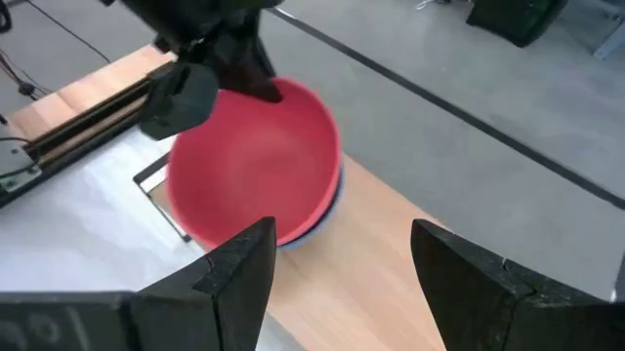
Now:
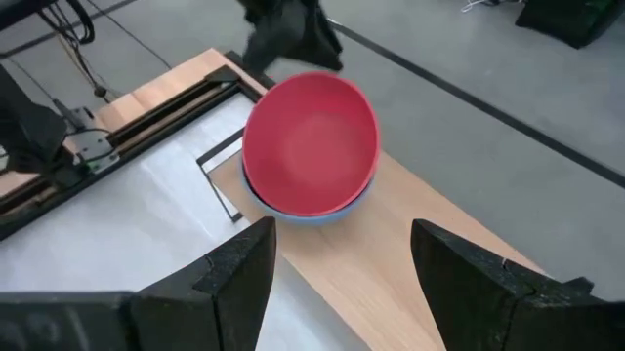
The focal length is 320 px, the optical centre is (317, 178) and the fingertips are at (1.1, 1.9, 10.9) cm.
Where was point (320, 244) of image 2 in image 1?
[291, 275]
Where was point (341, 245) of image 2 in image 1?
[312, 274]
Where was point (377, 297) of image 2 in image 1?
[354, 330]
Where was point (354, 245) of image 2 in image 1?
[327, 271]
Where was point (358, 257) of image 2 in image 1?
[332, 285]
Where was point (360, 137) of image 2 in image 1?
[319, 148]
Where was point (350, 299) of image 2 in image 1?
[325, 337]
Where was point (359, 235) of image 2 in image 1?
[331, 259]
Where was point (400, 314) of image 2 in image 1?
[379, 345]
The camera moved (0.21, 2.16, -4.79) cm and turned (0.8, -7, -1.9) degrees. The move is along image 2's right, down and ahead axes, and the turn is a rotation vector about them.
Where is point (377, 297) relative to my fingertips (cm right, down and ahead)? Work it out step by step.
In image 1: (354, 330)
Lens distortion: small
Corrected for the turn = (354, 330) rotated by (-0.8, 7, 1.9) degrees = (389, 341)
Parallax in y = 341 - 297 = 44 px
Pixels from centre = 341 - 178 = 163 px
Depth = (focal length × move down - pixels from centre × move ahead) / parallax = (320 × 2.16 - 163 × (-4.79)) / 44 = (691.2 - (-780.77)) / 44 = 1471.97 / 44 = 33.5 cm
Right of the camera ≈ 6.3 cm
Down from the camera ≈ 12.6 cm
Offset = (right, down, depth) - fingertips = (6.3, 12.6, 33.5) - (1.1, 1.9, 10.9) = (5.2, 10.7, 22.6) cm
Between the fingers? no
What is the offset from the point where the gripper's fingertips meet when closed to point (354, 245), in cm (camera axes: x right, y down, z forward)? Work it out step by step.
In image 1: (327, 271)
Lens distortion: small
Corrected for the turn = (327, 271) rotated by (-0.8, 7, 1.9) degrees = (363, 278)
Parallax in y = 278 - 245 = 33 px
Pixels from centre = 278 - 178 = 100 px
Depth = (focal length × move down - pixels from centre × move ahead) / parallax = (320 × 2.16 - 100 × (-4.79)) / 33 = (691.2 - (-479)) / 33 = 1170.2 / 33 = 35.5 cm
Right of the camera = (x - centre x) × depth / focal length = (354 - 317) × 35.5 / 320 = 4.1 cm
Down from the camera = (y - centre y) × depth / focal length = (245 - 178) × 35.5 / 320 = 7.4 cm
Offset = (right, down, depth) - fingertips = (4.1, 7.4, 35.5) - (1.1, 1.9, 10.9) = (3.0, 5.5, 24.6) cm
Between the fingers? no
